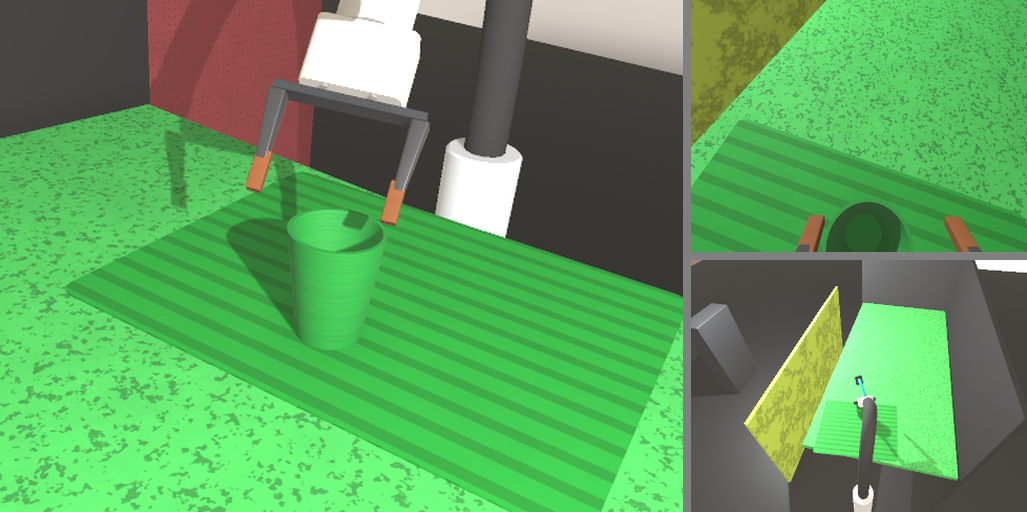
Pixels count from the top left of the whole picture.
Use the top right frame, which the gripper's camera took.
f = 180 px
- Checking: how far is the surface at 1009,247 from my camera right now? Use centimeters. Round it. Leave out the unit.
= 21
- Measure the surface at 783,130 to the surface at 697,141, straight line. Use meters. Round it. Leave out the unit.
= 0.12
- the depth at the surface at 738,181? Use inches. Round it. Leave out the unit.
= 9
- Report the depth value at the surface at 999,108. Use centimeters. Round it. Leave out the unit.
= 30
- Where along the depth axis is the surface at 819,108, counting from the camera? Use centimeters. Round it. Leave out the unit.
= 29
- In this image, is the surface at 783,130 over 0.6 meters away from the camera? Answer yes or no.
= no
